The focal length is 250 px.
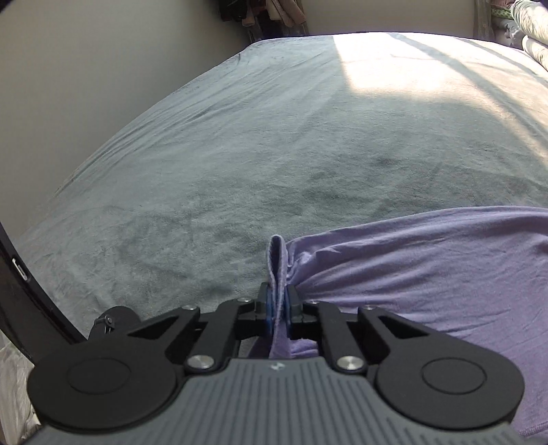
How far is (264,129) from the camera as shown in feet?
1.147

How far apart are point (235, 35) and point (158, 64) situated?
890 mm

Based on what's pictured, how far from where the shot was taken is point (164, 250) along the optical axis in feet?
0.771

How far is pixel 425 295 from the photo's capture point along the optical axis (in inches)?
5.30

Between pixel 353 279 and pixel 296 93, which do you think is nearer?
pixel 353 279

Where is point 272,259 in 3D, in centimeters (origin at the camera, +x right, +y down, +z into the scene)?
(-0.2, 2.3, 17.9)

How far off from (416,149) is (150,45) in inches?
68.86

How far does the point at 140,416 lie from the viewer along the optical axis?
0.115 ft

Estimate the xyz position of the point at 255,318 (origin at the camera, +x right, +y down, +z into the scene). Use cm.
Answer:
(-0.8, 3.6, 9.6)

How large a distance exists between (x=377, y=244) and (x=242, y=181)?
0.539 feet

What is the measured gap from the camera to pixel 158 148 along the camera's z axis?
0.449m

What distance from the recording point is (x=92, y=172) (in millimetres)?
515

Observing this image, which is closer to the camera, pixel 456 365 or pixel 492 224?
pixel 456 365

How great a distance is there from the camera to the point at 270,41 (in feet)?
3.753

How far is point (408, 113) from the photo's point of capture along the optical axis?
0.284 meters

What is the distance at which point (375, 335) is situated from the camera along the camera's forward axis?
69mm

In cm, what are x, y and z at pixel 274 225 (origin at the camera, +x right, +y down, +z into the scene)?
(-0.1, -0.2, 21.5)

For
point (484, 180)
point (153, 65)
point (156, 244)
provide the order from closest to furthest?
1. point (484, 180)
2. point (156, 244)
3. point (153, 65)

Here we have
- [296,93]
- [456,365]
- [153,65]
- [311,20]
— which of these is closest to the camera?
[456,365]

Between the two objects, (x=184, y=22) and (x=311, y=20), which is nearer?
(x=184, y=22)

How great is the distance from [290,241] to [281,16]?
226.3 cm

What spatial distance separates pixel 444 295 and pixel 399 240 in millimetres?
51

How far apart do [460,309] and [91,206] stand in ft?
1.751
